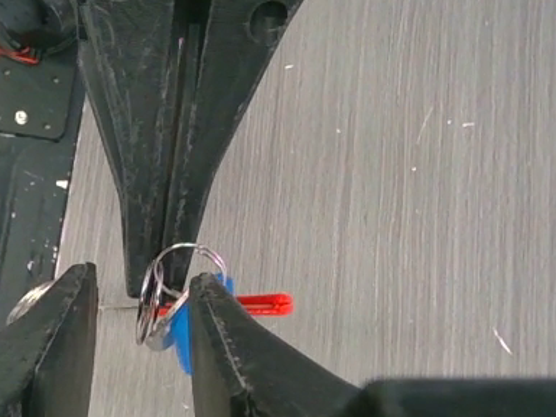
[request] What's the z-distance of the spot at column 381, row 69 from the camera? (in centimeters)
[reply] 57.4 centimetres
[request] What's the z-distance of the spot at column 247, row 321 from the camera? (in centimeters)
[reply] 10.7 centimetres
[request] What's the z-distance of the spot at column 425, row 341 from the camera? (in centimeters)
[reply] 54.4 centimetres
[request] What's the z-distance of the spot at column 501, row 133 from the camera? (in centimeters)
[reply] 59.7 centimetres
